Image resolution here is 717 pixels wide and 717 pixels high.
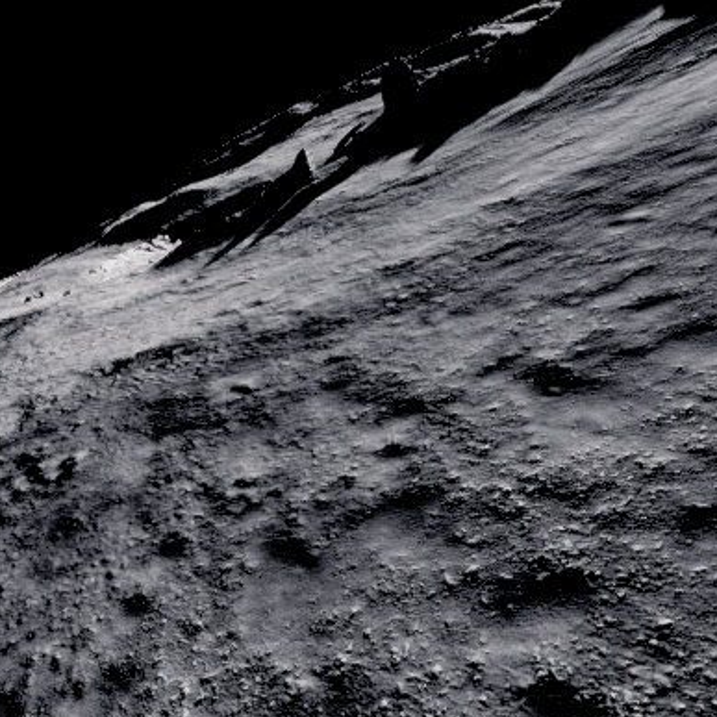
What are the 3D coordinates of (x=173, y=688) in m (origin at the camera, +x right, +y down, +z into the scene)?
(-2.06, 3.65, 6.42)

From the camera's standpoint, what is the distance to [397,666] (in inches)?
211

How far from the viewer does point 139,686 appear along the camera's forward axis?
21.9ft

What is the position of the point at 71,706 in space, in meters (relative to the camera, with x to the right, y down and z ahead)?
(-3.42, 4.14, 6.85)

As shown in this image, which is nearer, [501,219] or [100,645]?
[100,645]

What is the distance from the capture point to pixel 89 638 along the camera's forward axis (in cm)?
780

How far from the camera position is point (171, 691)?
6.39 metres

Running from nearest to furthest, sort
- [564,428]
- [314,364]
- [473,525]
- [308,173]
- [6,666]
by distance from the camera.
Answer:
1. [473,525]
2. [564,428]
3. [6,666]
4. [314,364]
5. [308,173]

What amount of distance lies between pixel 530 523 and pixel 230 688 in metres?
3.55

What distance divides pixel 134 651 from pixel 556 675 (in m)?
5.17

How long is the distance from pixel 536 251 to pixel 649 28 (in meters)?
25.2

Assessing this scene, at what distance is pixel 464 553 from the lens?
20.0 ft

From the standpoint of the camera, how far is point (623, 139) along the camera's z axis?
16413 millimetres

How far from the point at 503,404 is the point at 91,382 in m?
14.8

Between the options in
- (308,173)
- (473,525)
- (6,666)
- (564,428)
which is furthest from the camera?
(308,173)

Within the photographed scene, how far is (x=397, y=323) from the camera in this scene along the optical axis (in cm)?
1228

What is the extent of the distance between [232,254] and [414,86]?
26.8 meters

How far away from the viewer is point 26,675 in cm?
772

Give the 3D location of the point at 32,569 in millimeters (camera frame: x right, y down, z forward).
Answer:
(-5698, 3685, 10071)

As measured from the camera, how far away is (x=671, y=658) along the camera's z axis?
435 centimetres

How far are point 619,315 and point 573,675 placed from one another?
5411 mm

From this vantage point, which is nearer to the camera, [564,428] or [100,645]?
[564,428]

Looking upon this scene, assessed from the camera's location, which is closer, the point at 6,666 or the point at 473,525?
the point at 473,525
